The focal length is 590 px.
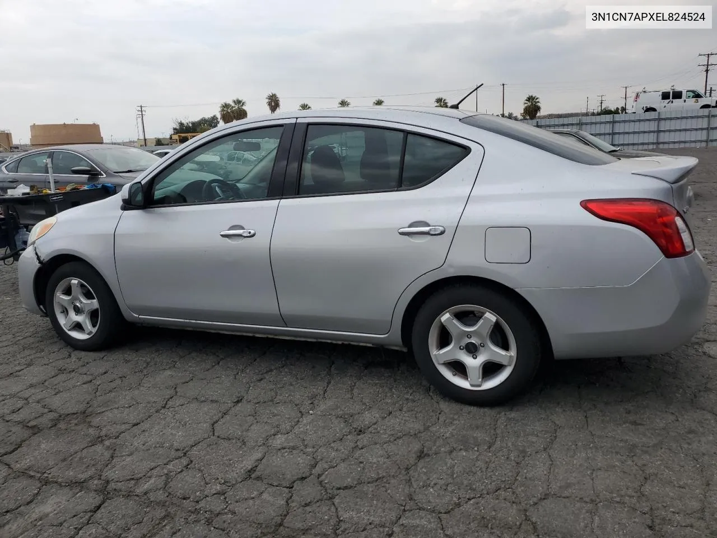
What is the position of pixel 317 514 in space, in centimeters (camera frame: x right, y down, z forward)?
(-17, 100, 243)

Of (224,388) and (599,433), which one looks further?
(224,388)

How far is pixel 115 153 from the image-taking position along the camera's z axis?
937 cm

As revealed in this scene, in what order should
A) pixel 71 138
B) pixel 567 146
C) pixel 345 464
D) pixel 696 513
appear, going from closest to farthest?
pixel 696 513, pixel 345 464, pixel 567 146, pixel 71 138

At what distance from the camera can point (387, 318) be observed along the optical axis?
10.9 feet

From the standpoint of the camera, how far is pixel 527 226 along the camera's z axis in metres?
2.91

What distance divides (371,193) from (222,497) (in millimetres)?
1732

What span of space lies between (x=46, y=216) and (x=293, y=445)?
4519 mm

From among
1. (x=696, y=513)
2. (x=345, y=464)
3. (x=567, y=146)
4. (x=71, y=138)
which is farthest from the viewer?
(x=71, y=138)

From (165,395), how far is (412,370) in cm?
154

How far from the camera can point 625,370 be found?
3613mm

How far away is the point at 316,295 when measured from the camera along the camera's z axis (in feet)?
11.4

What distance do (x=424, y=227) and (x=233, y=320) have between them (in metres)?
1.45

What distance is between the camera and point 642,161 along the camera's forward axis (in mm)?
3369

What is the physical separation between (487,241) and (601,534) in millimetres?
1391

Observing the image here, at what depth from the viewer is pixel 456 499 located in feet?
8.13

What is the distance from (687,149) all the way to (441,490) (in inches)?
1144

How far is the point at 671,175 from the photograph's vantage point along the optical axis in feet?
9.57

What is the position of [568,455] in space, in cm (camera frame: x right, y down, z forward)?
(98, 87, 276)

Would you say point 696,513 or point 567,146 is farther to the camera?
point 567,146

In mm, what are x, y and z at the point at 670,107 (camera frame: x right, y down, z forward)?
(19579, -10115, 37281)

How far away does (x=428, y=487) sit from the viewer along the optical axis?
2568mm
